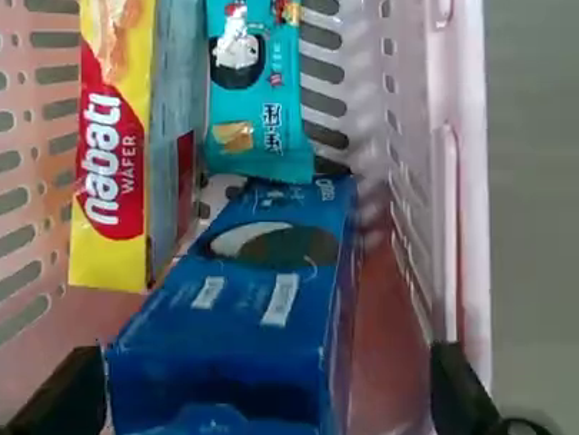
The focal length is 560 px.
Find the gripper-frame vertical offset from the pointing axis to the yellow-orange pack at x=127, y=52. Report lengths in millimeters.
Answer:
It's 87 millimeters up in the gripper's frame.
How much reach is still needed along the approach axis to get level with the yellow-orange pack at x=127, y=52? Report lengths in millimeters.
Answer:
That'd be 67 millimeters.
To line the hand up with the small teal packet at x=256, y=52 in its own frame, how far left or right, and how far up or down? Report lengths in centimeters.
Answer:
Go 1.5 centimeters left and 9.0 centimeters up.
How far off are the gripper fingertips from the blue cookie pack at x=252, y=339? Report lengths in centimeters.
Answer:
Close to 1.2 centimeters.
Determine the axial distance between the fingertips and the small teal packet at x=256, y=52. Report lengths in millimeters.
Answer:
About 123 millimeters along the axis.
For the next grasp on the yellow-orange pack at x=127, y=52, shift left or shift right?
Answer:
Left, I think.
